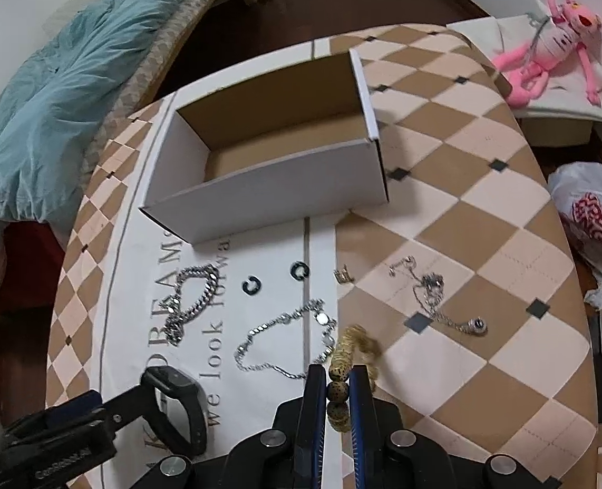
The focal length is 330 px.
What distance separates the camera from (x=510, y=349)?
164mm

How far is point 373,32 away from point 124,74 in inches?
21.86

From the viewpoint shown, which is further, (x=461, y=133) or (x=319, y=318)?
(x=461, y=133)

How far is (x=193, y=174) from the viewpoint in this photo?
0.304 meters

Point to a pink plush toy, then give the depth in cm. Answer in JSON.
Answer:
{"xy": [550, 55], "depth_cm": 50.7}

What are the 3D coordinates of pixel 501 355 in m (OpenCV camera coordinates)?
(0.124, 0.066, 0.165)

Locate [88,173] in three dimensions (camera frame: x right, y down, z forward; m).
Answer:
(-0.400, -0.146, 0.506)

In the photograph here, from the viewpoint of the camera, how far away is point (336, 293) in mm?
222

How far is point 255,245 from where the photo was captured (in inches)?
10.41

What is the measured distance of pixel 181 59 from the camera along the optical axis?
5.450ft

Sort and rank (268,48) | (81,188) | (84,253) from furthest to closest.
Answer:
(268,48) > (81,188) > (84,253)

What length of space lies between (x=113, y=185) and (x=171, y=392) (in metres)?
0.326

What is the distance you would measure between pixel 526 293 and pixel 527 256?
2.7 cm

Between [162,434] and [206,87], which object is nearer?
[162,434]

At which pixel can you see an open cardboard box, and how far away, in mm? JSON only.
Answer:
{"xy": [265, 166], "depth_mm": 204}

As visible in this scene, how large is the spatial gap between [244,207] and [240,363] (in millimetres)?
116

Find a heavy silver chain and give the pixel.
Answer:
(189, 303)

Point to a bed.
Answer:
(49,108)

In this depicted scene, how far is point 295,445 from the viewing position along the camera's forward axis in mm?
71

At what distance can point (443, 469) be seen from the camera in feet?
0.173

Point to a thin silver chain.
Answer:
(287, 345)

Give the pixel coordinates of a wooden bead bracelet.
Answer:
(346, 366)

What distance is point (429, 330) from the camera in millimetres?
189
